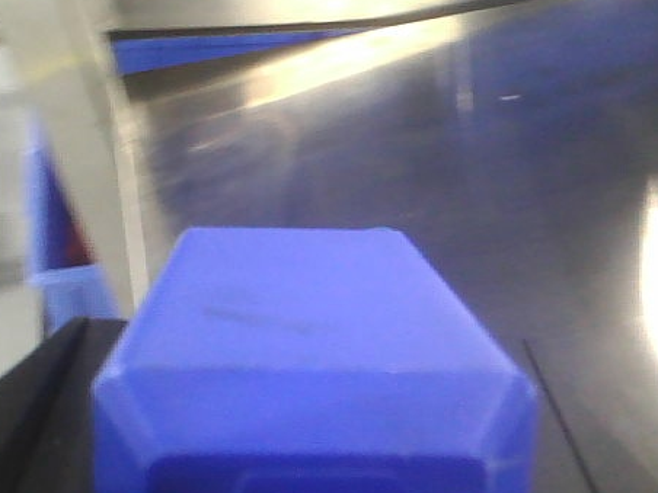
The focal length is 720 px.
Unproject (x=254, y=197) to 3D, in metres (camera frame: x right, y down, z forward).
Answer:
(-0.044, -0.029, 0.416)

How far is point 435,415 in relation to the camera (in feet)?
0.24

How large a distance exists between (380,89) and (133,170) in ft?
0.57

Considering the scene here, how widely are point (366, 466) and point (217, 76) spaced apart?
0.45 m

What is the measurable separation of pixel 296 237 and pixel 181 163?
334mm

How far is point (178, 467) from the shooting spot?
0.219 ft

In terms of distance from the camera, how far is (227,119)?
0.46 meters

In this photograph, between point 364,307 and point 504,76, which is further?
point 504,76

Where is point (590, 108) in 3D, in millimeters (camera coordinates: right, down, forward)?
(166, -89, 470)

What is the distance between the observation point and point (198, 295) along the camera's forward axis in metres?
0.09

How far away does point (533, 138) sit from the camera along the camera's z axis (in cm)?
45.0

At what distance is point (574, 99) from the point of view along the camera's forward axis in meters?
0.48

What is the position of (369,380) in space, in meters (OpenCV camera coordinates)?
(0.004, 0.014, 0.074)

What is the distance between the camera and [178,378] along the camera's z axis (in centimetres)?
7.2

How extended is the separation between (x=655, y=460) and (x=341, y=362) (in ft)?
0.93

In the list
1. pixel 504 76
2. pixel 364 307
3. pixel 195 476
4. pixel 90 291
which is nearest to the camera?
pixel 195 476

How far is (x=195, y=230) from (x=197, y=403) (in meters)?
0.05

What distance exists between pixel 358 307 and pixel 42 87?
0.45m

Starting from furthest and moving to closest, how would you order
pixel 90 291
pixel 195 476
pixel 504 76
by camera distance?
pixel 90 291 → pixel 504 76 → pixel 195 476

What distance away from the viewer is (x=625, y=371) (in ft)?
1.12

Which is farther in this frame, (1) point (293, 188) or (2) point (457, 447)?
(1) point (293, 188)

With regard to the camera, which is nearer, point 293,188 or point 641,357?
point 641,357

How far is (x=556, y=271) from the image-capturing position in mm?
380
